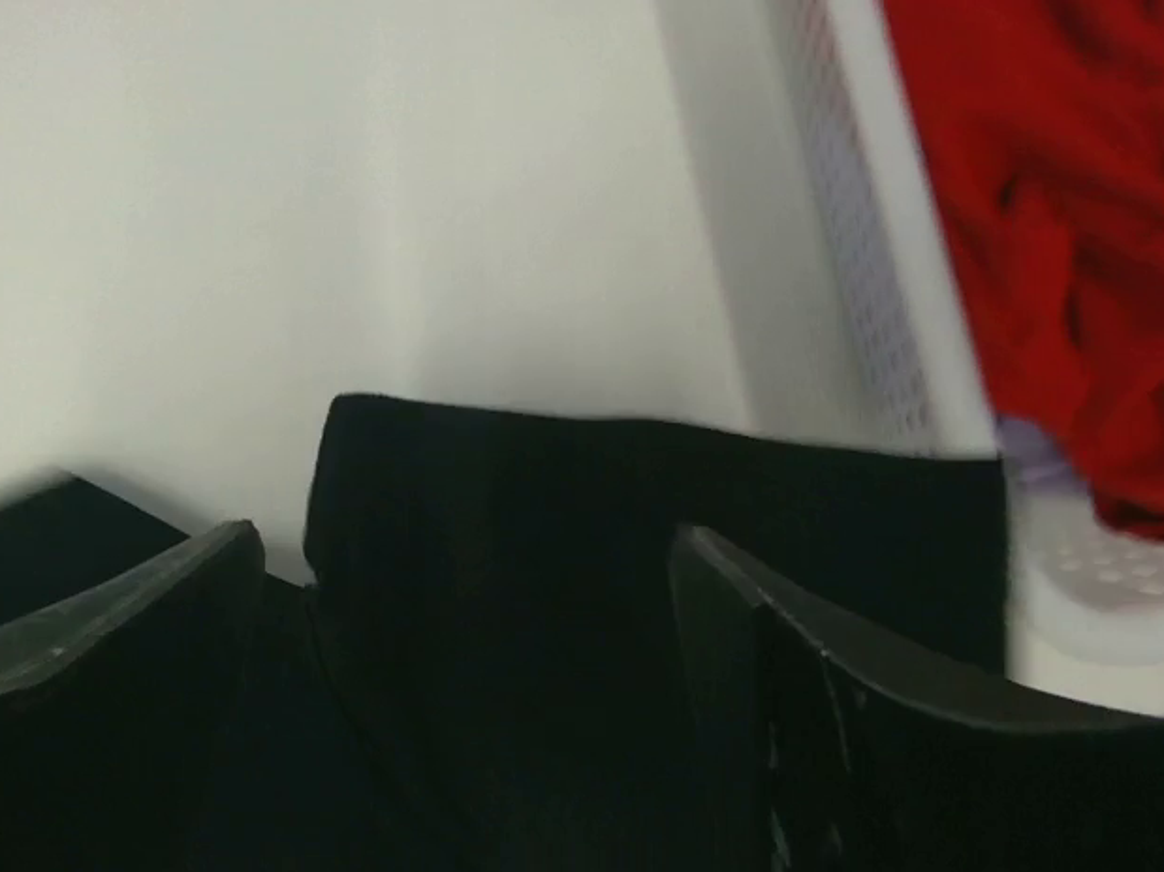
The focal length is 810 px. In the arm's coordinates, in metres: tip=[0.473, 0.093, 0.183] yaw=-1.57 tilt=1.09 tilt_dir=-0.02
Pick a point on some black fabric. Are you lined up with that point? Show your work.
Black fabric: pixel (491, 517)
Going straight down, the gripper lands at: (464, 572)
Gap right in the image ≈ 0.008 m
Gap up in the image ≈ 0.016 m
Image right, in the arm's axes = (cos(yaw), sin(yaw)) = (cos(-1.57), sin(-1.57)) = (0.001, -1.000)
Image up, in the arm's axes = (-sin(yaw), cos(yaw)) = (1.000, 0.001)
Move = gap right × image right + gap up × image up = 0.008 × (0.001, -1.000) + 0.016 × (1.000, 0.001) = (0.016, -0.008) m
Goal = tip + move = (0.473, 0.093) + (0.016, -0.008) = (0.489, 0.085) m
Distance to move = √(0.016² + (-0.008)²) = 0.018 m
Lined up (within 0.02 m)? 0.018 < 0.02, so yes
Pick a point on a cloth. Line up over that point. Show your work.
Cloth: pixel (1112, 155)
Going straight down, the gripper lands at: (464, 572)
Gap right in the image ≈ 0.179 m
Gap up in the image ≈ 0.110 m
Image right, in the arm's axes = (cos(yaw), sin(yaw)) = (cos(-1.57), sin(-1.57)) = (0.001, -1.000)
Image up, in the arm's axes = (-sin(yaw), cos(yaw)) = (1.000, 0.001)
Move = gap right × image right + gap up × image up = 0.179 × (0.001, -1.000) + 0.110 × (1.000, 0.001) = (0.110, -0.179) m
Goal = tip + move = (0.473, 0.093) + (0.110, -0.179) = (0.583, -0.086) m
Distance to move = √(0.110² + (-0.179)²) = 0.210 m
Lined up to begin with (within 0.02 m)? 0.210 ≥ 0.02, so no
